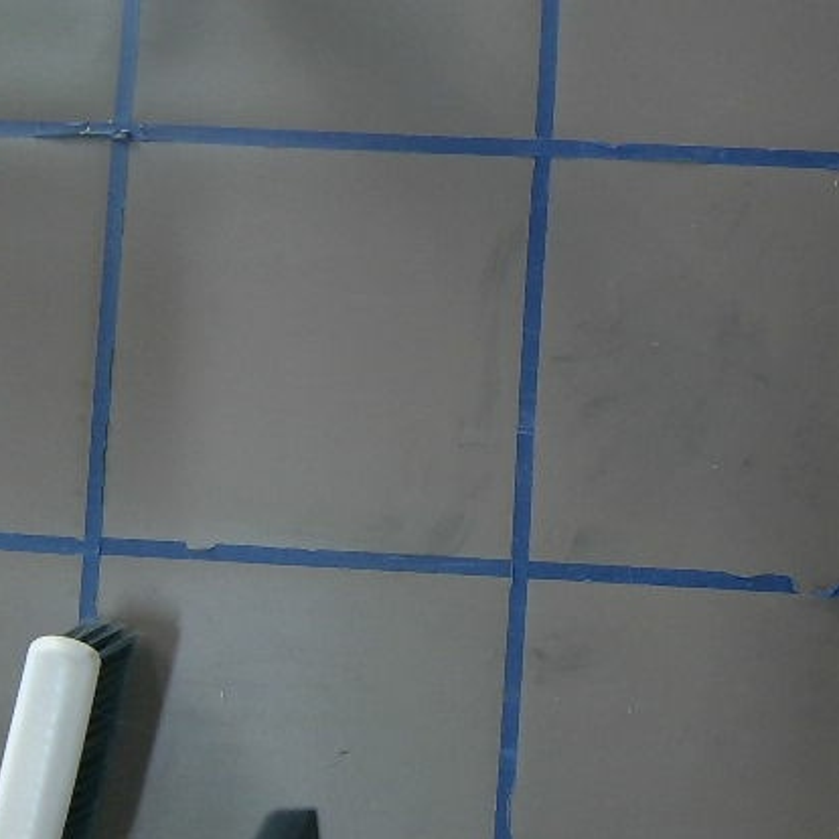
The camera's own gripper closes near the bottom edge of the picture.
1. How far left or right should I steer the arm to line up with the white brush handle located at (57, 683) in millimetres? No need to be exact.
254 mm left.
2. Forward distance along the approach axis, fingertips to the white brush handle located at (57, 683) in millimetres? No need to be exact.
About 310 mm.
